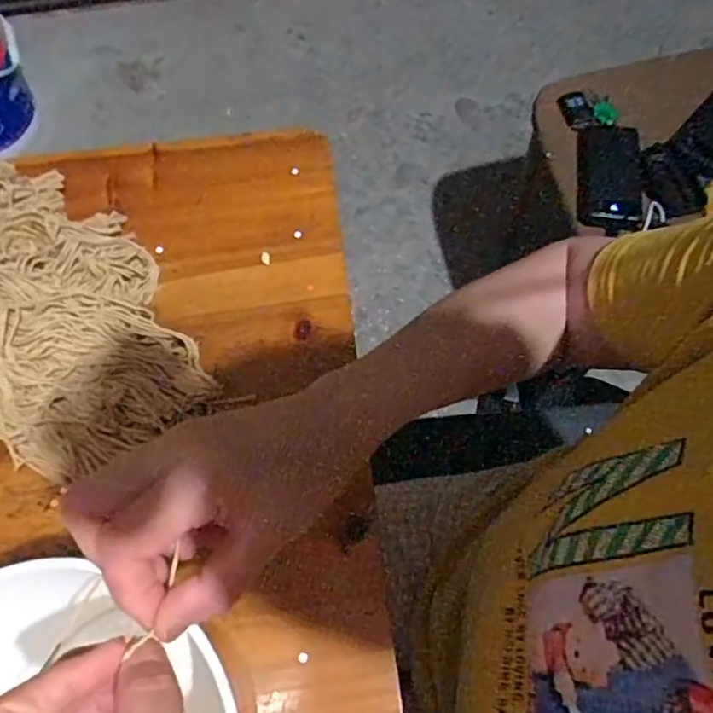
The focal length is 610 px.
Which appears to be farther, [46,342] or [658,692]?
[46,342]

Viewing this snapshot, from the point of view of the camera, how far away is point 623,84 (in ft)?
2.918

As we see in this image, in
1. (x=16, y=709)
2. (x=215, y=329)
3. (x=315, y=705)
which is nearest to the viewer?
(x=16, y=709)

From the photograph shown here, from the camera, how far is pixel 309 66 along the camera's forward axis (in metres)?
1.447

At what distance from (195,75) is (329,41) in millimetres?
343

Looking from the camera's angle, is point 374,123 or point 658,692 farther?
point 374,123

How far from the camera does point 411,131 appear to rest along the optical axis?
1359 millimetres

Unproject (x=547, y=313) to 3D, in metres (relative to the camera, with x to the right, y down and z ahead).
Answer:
(0.116, -0.026, 0.369)

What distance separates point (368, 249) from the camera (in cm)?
124.6

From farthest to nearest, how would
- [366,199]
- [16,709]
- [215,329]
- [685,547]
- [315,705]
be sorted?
1. [366,199]
2. [215,329]
3. [315,705]
4. [685,547]
5. [16,709]

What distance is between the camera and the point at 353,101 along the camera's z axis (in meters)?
1.489

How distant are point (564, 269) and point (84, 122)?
1.547 m

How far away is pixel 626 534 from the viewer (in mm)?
272

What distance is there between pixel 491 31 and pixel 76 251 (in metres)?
1.338

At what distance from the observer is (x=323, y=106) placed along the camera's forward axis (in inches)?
58.27

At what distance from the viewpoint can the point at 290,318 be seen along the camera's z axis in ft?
1.480

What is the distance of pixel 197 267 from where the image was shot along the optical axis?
47.1cm

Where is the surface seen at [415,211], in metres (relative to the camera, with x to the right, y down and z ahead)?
(0.127, -0.309, 1.301)

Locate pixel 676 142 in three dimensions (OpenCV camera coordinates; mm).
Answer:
(449, -301, 855)

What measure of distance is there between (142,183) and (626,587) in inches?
17.41

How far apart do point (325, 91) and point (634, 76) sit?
2.569ft

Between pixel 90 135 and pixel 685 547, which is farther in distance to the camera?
pixel 90 135

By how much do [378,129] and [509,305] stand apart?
1.104 m
